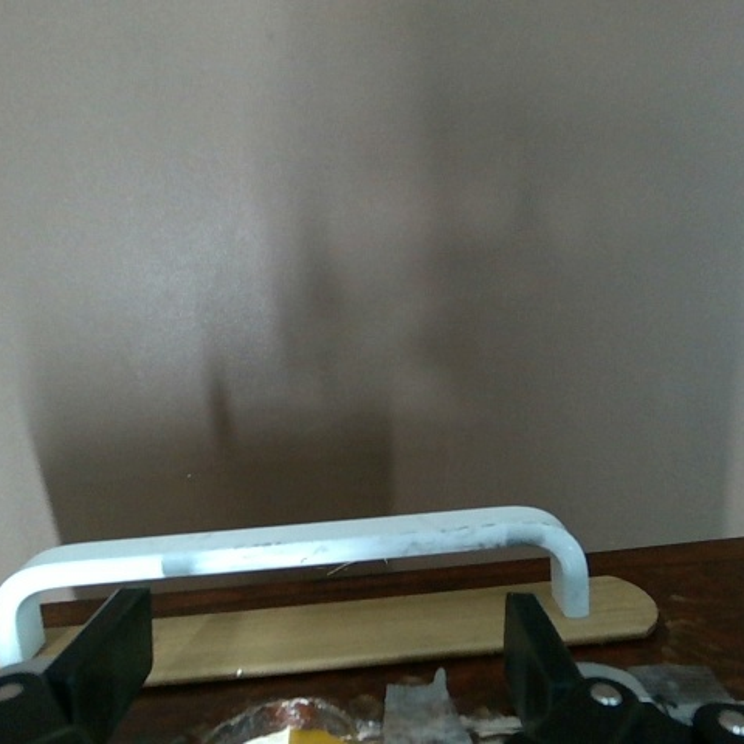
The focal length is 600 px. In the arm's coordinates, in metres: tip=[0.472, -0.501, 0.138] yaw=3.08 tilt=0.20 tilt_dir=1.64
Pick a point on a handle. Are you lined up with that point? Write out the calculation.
Handle: pixel (285, 551)
Spot straight below the gripper: (338, 418)
Offset right in the image ≈ -0.012 m
Offset up in the image ≈ 0.014 m (as if seen from straight overhead; perspective puts the point's pixel below the landing spot)
Image right, in the arm's axes = (cos(yaw), sin(yaw)) = (cos(3.08), sin(3.08)) = (-0.998, 0.062)
Image up, in the arm's axes = (-sin(yaw), cos(yaw)) = (-0.062, -0.998)
Move = offset right × image right + offset up × image up = -0.012 × (-0.998, 0.062) + 0.014 × (-0.062, -0.998) = (0.011, -0.015) m
Target = tip + move = (0.472, -0.501) + (0.011, -0.015) = (0.483, -0.516) m
Length of the move = √(0.011² + (-0.015)²) = 0.019 m
Lined up (within 0.02 m)? 0.019 < 0.02, so yes
